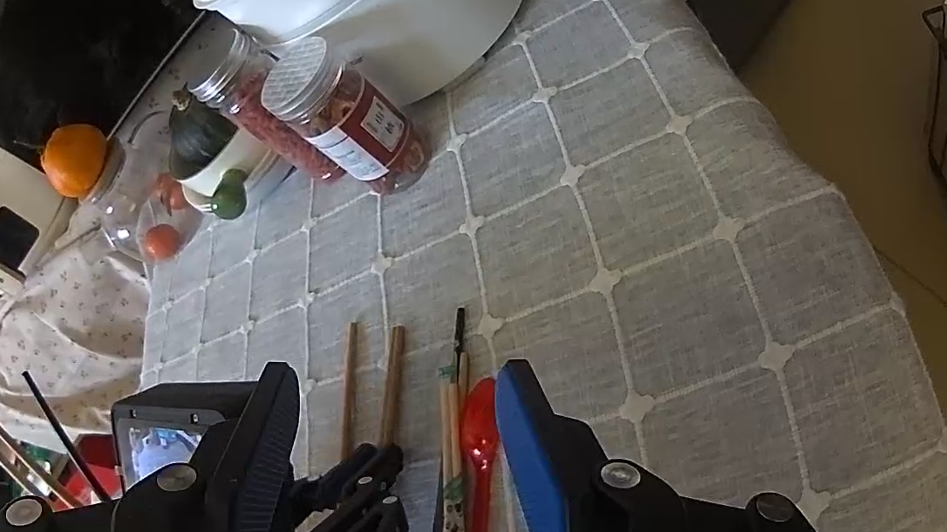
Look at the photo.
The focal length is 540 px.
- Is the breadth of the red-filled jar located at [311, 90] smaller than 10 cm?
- Yes.
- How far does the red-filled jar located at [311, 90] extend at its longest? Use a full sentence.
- Based on the photo, the length of the red-filled jar located at [311, 90] is estimated at 12.8 cm.
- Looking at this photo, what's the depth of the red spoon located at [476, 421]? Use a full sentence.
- In camera coordinates, the red spoon located at [476, 421] has a depth of 27.0 cm.
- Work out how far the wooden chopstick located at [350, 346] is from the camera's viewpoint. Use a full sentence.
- The range from the camera to the wooden chopstick located at [350, 346] is 35.5 cm.
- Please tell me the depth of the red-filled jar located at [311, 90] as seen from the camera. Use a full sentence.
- In this image, the depth of the red-filled jar located at [311, 90] is roughly 31.5 cm.
